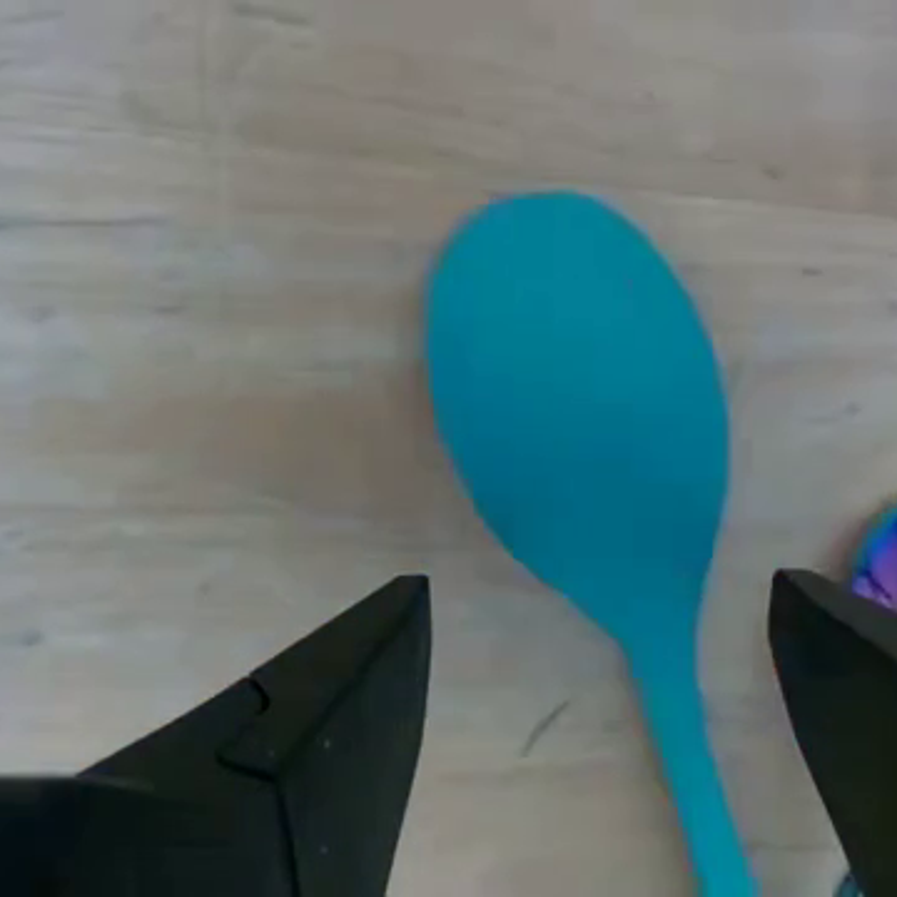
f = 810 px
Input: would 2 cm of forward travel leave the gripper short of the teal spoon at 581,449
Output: Nope.
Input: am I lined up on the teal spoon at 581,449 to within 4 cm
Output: Yep.
